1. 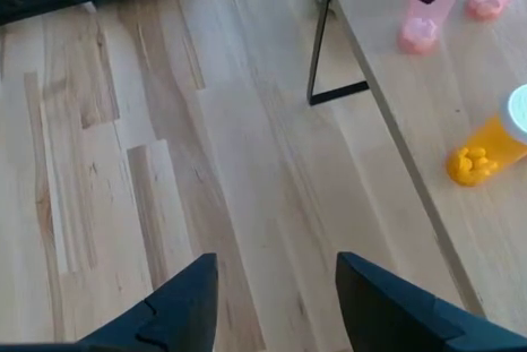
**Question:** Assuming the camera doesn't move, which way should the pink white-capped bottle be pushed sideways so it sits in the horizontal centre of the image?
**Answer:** left

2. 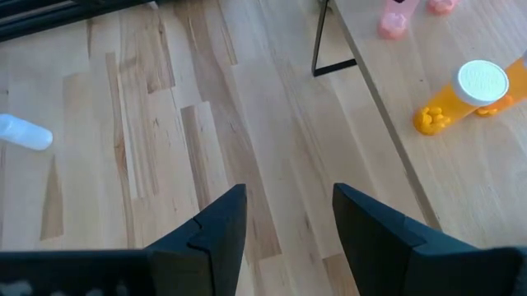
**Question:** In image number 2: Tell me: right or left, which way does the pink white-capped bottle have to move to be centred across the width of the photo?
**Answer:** left

